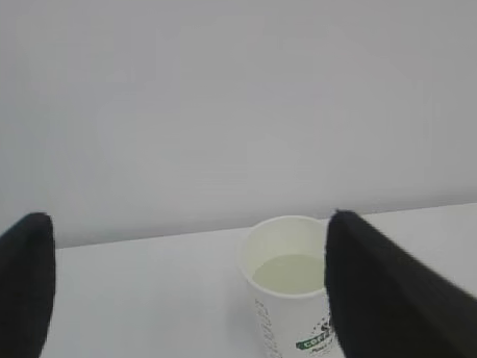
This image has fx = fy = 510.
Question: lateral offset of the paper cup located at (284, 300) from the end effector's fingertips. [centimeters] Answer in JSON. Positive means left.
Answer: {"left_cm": -7.0}

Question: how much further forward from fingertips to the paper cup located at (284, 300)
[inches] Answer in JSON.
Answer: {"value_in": 7.5}

